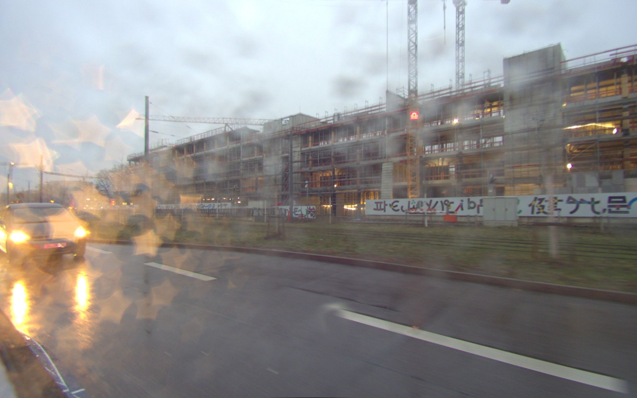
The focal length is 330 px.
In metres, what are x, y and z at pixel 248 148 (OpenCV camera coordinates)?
(-14.97, -11.18, 76.60)

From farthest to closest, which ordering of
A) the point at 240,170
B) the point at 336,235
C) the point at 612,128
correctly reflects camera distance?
the point at 240,170, the point at 612,128, the point at 336,235

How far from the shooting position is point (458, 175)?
1734 inches

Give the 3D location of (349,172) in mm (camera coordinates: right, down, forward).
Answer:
(6734, -4499, 61455)

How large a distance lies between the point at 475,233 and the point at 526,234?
2.55 m

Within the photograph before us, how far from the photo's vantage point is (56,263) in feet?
30.2

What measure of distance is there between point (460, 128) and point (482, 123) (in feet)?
8.85

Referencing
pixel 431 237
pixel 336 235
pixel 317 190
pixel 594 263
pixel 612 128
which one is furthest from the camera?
pixel 317 190

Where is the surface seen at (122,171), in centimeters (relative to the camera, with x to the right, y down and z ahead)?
(-1610, -215, 2791)

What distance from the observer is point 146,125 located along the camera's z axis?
2492 cm

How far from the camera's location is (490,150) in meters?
41.4

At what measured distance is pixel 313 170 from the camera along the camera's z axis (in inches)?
2315

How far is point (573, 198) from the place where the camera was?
29.9m

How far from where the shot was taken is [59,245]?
30.7ft

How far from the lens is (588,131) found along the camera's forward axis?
1387 inches

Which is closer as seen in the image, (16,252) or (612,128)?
(16,252)

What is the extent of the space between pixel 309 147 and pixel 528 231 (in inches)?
1793

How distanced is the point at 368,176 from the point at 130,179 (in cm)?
3946

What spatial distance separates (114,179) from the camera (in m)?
28.0

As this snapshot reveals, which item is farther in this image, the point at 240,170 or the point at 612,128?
the point at 240,170

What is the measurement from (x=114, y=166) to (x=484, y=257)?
1127 inches

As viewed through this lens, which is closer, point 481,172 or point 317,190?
point 481,172

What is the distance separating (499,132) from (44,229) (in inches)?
1998
